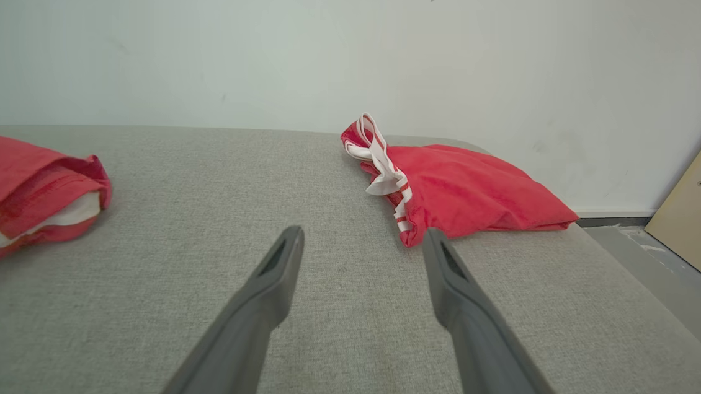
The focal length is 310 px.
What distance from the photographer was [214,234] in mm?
248

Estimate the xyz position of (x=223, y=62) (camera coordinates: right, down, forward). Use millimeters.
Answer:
(-235, -248, 586)

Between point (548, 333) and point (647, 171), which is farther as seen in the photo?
point (647, 171)

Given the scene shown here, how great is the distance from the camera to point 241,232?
9.88 inches

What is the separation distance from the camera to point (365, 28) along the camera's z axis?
23.30 inches

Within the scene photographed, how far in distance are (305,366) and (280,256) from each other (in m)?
0.100

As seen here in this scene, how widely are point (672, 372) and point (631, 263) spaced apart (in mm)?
900

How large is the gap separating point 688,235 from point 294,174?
1247 mm

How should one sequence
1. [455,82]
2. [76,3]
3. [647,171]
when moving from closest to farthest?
[76,3]
[455,82]
[647,171]

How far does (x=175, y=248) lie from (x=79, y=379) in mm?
98

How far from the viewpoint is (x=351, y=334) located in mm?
181

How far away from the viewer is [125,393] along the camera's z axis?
0.494 feet

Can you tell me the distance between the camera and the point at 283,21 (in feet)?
1.866

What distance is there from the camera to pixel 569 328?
0.660ft

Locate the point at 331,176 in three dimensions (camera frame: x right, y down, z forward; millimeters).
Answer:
(-21, -23, 336)

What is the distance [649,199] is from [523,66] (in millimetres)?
739

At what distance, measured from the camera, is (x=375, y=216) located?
275 millimetres

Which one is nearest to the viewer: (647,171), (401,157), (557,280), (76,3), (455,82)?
(557,280)

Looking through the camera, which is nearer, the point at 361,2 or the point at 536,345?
the point at 536,345

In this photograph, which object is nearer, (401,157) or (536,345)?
(536,345)

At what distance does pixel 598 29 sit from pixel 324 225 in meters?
0.807

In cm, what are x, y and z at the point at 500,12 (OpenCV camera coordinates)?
(30.2, -37.4, 61.4)

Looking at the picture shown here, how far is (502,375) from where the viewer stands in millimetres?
57
